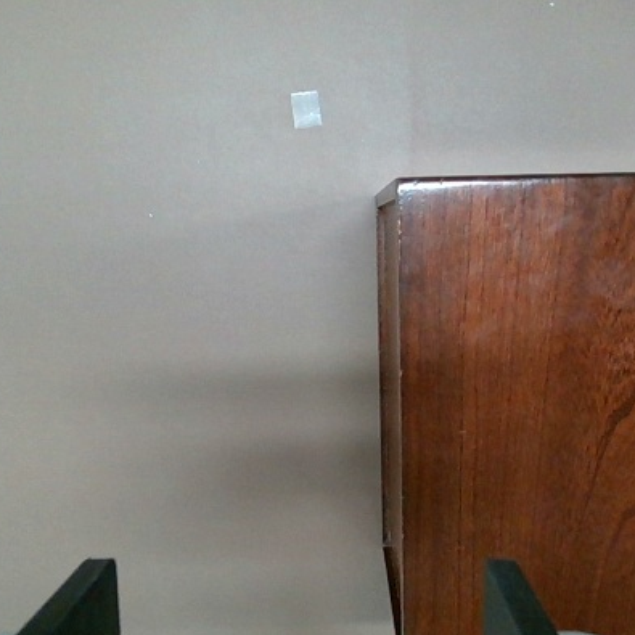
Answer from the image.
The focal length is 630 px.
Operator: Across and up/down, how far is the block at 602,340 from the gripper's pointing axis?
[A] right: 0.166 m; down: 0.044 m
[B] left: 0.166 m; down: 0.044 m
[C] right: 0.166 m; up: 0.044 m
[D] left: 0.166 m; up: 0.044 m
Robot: [C] right: 0.166 m; up: 0.044 m
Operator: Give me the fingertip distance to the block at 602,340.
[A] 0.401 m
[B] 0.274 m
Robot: [B] 0.274 m
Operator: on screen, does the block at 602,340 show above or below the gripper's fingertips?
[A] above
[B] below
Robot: [A] above
